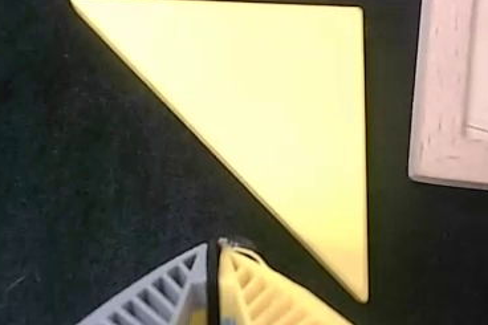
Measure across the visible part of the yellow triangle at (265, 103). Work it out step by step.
Actual size ≈ 4.9 cm
Opposite edges: (213, 154), (361, 10)
Apparent size = √((361 − 213)² + (154 − 10)²) = 206 px
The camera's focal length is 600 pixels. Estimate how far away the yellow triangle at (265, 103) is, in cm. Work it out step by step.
Distance = focal length × actual size ÷ apparent size = 600 × 4.9 ÷ 206 = 14.3 cm
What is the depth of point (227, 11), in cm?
14.4
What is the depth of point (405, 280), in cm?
13.8
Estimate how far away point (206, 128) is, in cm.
14.1
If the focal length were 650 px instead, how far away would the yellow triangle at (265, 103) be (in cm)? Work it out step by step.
Distance = focal length × actual size ÷ apparent size = 650 × 4.9 ÷ 206 = 15.5 cm
